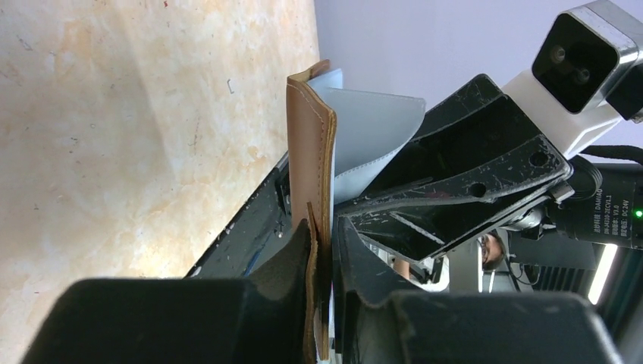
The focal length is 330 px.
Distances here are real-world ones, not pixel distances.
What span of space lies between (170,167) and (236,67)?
0.484 ft

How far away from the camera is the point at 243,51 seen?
0.361 metres

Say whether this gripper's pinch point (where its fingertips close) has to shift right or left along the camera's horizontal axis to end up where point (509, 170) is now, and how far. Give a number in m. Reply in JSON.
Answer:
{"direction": "right", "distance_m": 0.094}

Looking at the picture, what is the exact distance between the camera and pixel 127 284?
34mm

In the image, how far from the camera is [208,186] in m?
0.297

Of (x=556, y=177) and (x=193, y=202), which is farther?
(x=193, y=202)

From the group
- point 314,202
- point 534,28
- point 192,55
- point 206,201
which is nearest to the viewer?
point 314,202

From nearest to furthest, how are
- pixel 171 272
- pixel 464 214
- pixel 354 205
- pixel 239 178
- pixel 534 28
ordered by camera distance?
pixel 354 205, pixel 464 214, pixel 171 272, pixel 239 178, pixel 534 28

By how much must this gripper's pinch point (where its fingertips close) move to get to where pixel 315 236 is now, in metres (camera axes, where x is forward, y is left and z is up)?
(-0.038, 0.004, 0.001)

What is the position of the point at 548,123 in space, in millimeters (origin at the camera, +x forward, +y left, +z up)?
(188, -129, 34)

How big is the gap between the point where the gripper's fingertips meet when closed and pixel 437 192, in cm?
6.2

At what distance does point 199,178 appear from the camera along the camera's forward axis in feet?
0.927

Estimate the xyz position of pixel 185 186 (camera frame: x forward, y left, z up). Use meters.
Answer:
(0.264, 0.115, -0.004)

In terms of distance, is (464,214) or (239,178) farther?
(239,178)

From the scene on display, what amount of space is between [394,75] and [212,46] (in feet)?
1.661

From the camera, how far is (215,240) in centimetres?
30.8

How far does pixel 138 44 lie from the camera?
0.215 meters

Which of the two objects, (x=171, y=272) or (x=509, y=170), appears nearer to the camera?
(x=509, y=170)

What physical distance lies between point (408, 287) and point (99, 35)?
0.709ft

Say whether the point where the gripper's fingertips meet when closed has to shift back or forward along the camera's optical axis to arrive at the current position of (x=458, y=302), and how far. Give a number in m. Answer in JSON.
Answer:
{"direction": "back", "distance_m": 0.113}

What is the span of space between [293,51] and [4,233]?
0.456 metres

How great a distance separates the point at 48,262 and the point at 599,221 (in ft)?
1.045

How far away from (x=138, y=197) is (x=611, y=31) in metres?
0.280

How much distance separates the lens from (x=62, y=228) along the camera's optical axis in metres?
0.167

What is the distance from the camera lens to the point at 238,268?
13.62 inches

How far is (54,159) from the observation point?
0.163 m

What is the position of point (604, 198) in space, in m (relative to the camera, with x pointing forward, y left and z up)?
(0.207, -0.177, -0.010)
